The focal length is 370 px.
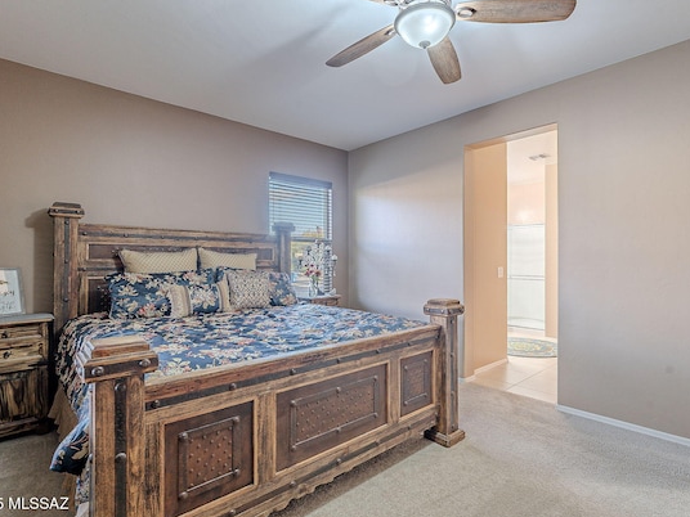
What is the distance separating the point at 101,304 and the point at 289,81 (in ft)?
8.14

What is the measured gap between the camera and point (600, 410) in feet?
9.26

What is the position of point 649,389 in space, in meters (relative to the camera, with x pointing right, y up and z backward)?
(2.20, -0.94, -2.58)

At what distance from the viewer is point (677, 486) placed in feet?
6.43

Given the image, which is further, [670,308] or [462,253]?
[462,253]

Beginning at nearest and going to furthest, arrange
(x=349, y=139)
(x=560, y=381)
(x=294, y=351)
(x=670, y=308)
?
1. (x=294, y=351)
2. (x=670, y=308)
3. (x=560, y=381)
4. (x=349, y=139)

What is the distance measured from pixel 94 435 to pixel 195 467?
1.34 feet

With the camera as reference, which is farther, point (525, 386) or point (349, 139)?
point (349, 139)

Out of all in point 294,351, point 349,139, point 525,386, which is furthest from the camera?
point 349,139

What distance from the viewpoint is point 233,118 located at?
411cm

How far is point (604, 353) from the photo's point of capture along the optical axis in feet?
9.22

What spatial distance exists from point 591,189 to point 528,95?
1.05 metres

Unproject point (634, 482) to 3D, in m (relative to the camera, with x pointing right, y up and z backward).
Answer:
(1.62, -1.25, -2.01)

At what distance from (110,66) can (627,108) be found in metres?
3.99

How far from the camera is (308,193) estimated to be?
16.1 feet

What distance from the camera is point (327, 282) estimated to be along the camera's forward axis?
4.95m

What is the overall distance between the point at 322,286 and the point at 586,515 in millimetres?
3619

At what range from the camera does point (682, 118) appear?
244 centimetres

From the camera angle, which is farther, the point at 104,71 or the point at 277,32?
the point at 104,71

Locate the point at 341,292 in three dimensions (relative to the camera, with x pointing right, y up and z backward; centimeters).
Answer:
(-3, -47, -519)

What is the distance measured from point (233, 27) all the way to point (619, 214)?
3.07 meters

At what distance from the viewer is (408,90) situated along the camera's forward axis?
332cm

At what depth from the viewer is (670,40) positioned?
2.43 m
